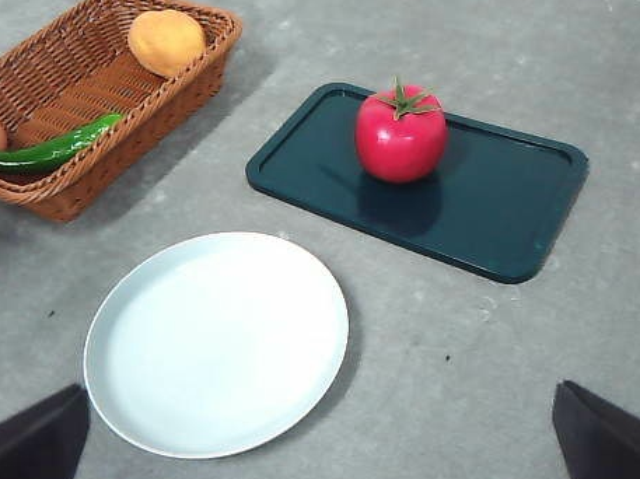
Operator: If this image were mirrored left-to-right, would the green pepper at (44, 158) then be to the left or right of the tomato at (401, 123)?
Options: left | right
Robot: right
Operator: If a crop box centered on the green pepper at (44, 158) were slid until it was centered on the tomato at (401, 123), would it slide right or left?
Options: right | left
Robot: right
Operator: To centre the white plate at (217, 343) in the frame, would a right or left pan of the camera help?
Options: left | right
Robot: left
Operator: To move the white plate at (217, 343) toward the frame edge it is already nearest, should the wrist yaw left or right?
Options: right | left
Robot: right
